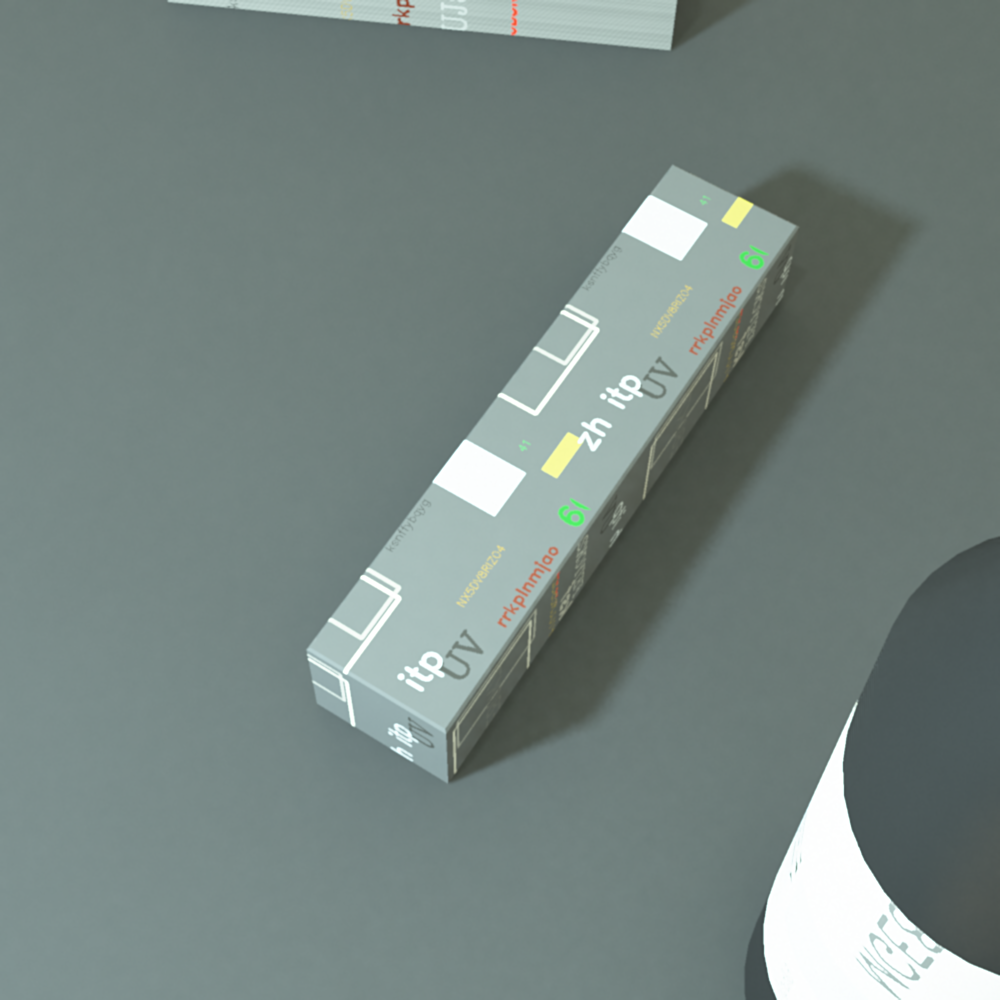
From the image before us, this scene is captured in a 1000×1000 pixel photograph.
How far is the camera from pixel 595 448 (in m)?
0.520

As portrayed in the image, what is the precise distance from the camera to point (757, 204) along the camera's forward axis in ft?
2.004

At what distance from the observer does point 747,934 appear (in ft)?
1.614

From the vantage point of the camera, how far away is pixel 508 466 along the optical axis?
0.517m

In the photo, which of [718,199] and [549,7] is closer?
[718,199]

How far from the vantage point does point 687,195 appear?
56.4 centimetres

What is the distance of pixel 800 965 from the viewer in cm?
41.4

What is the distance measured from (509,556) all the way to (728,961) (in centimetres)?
12.2

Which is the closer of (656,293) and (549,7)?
(656,293)

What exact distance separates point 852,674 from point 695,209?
148mm

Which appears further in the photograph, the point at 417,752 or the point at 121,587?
the point at 121,587

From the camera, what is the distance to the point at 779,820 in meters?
0.507

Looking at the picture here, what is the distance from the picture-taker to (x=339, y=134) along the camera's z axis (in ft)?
2.046

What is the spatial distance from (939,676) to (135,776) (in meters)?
0.272

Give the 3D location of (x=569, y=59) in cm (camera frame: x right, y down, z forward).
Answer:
(2.4, -15.3, 64.1)

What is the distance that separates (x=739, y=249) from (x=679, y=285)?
0.075 feet

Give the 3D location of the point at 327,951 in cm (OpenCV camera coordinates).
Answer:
(-4.6, 11.9, 48.9)

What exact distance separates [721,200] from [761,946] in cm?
22.8

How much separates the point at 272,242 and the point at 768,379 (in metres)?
0.166

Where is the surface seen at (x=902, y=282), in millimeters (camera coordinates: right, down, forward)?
(130, -70, 596)

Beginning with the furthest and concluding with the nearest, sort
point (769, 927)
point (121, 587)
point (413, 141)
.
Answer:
point (413, 141), point (121, 587), point (769, 927)

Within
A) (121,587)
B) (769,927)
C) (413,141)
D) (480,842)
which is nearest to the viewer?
(769,927)

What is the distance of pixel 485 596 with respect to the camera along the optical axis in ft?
1.632
